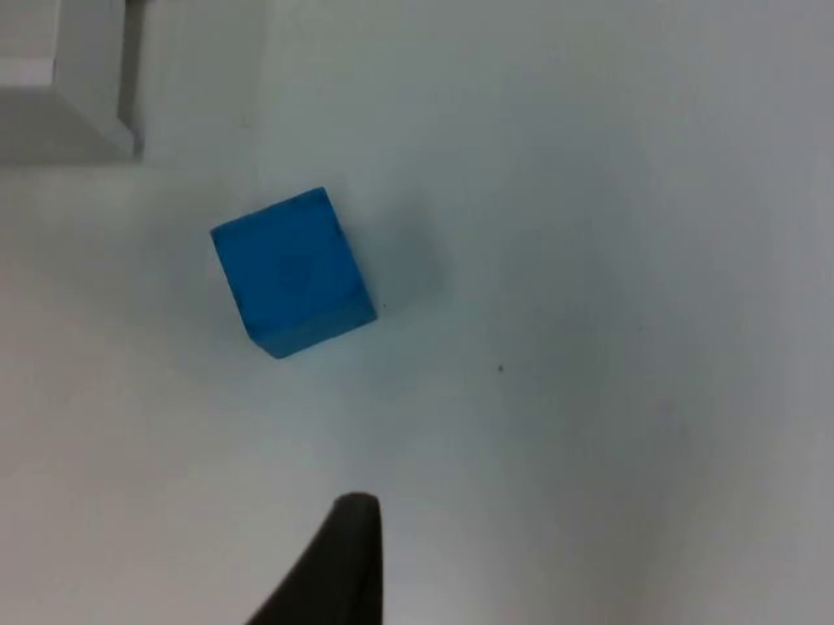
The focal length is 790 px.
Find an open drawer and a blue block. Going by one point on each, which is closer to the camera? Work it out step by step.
Open drawer: pixel (93, 65), depth ≈ 34.9 cm
Blue block: pixel (293, 271), depth ≈ 31.2 cm
Comparison: 31.2 < 34.9
Closer to the camera: blue block
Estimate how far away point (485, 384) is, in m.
0.35
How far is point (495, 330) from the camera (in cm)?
35.6
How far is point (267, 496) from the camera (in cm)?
34.5
